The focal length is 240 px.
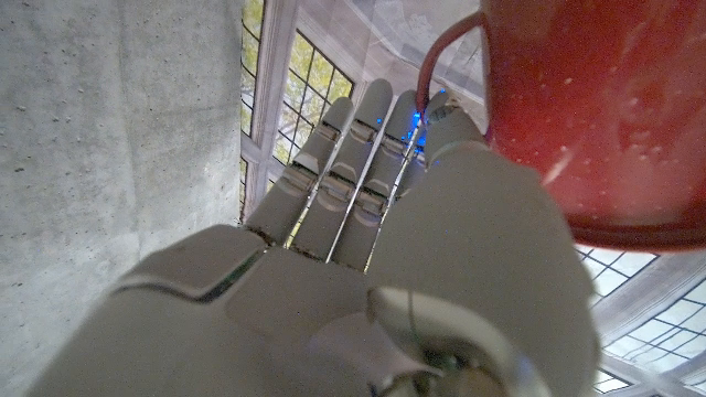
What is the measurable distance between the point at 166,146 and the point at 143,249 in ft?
0.947

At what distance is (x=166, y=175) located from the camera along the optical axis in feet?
2.165

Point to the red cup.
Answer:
(584, 110)

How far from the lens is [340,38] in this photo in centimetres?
49.8

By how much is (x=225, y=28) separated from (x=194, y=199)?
0.478 metres

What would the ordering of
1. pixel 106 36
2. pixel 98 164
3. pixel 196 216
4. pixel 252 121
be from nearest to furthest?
pixel 106 36 < pixel 98 164 < pixel 252 121 < pixel 196 216

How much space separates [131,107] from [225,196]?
48.7 centimetres

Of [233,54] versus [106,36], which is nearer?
[106,36]

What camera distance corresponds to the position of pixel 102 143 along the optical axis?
1.582 feet

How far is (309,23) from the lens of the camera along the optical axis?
50.0 centimetres

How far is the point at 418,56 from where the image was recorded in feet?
1.595

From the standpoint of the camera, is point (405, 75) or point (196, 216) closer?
point (405, 75)

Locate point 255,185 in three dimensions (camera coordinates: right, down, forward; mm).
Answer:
(-313, -60, 749)

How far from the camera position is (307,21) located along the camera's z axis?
499mm

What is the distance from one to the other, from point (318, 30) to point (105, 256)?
0.695m

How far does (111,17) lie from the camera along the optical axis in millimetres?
417

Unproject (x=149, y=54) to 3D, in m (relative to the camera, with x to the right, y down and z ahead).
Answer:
(-0.422, -0.286, 0.496)

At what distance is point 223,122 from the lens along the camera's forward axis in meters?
0.782
